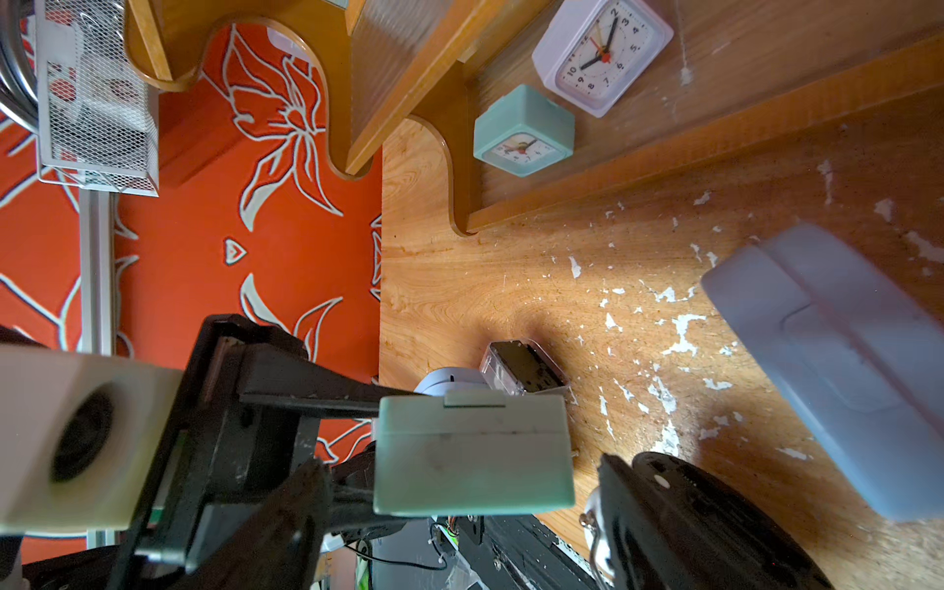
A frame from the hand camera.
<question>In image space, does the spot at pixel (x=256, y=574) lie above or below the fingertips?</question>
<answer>below</answer>
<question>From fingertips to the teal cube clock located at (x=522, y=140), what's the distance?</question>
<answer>223 mm</answer>
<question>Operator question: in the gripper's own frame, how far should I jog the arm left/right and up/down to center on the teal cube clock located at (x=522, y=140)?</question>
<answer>right by 44 mm; up by 69 mm</answer>
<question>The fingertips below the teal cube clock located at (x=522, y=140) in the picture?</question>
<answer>yes</answer>
